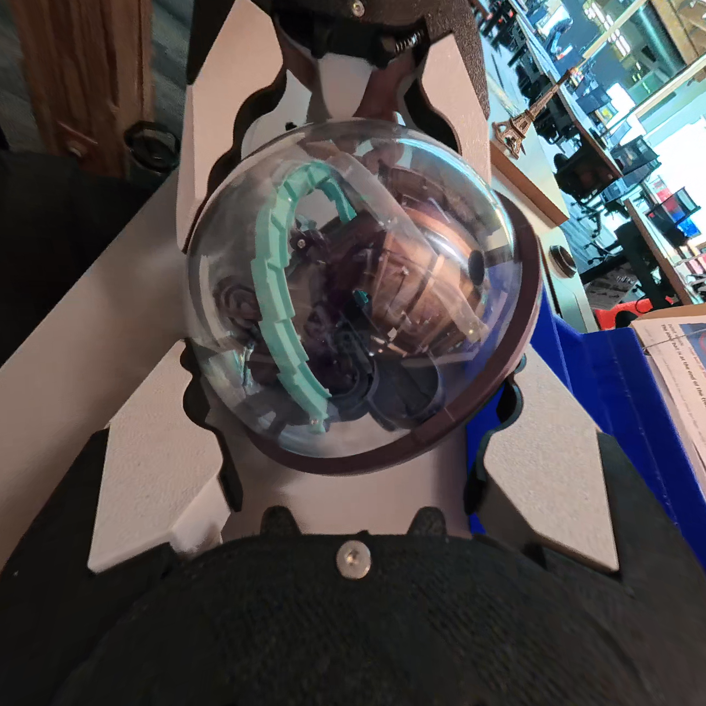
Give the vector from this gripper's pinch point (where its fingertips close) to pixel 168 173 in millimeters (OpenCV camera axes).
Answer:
(-484, -456, 625)

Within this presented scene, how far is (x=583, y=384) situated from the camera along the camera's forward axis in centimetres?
38.9

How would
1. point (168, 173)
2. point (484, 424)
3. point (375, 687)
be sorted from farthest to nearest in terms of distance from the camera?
point (168, 173)
point (484, 424)
point (375, 687)

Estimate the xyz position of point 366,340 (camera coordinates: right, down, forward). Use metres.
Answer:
(0.004, -0.004, 0.093)

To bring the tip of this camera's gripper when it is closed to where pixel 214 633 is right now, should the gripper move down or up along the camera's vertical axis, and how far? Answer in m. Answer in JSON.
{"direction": "down", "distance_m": 0.054}

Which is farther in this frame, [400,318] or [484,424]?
[484,424]

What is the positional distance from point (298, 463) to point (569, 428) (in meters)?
0.085

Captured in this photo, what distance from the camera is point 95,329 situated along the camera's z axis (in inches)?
6.30

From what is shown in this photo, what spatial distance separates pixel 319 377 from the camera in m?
0.095

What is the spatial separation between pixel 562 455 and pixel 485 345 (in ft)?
0.118

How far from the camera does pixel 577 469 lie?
0.069m

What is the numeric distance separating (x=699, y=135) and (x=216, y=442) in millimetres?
6899

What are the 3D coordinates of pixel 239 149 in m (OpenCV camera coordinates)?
(-0.051, -0.092, 0.133)

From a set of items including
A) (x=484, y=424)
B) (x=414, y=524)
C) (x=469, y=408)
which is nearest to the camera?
(x=414, y=524)

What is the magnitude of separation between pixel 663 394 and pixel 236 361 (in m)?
0.452

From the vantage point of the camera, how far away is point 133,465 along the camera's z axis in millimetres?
69

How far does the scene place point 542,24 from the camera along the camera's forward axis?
165.82 inches

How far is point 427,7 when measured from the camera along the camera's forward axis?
130 millimetres

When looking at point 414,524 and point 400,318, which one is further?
point 400,318

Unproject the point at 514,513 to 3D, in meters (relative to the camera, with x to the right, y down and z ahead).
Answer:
(0.033, 0.033, 0.060)

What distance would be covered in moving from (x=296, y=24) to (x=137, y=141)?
2.775ft

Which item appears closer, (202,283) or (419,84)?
(202,283)

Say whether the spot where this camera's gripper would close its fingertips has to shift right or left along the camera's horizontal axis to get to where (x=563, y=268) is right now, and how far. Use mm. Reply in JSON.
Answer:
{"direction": "right", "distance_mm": 474}

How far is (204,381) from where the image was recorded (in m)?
0.177

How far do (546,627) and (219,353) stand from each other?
10.4 centimetres

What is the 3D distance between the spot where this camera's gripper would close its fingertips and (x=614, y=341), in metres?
0.410

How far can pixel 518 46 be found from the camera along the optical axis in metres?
4.026
